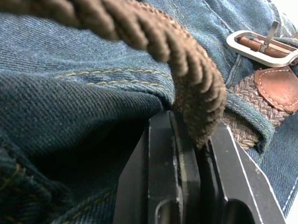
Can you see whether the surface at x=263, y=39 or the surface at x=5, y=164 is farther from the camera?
the surface at x=263, y=39
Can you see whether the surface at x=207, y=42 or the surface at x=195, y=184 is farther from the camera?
the surface at x=207, y=42
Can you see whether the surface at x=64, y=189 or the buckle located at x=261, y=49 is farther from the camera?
the buckle located at x=261, y=49
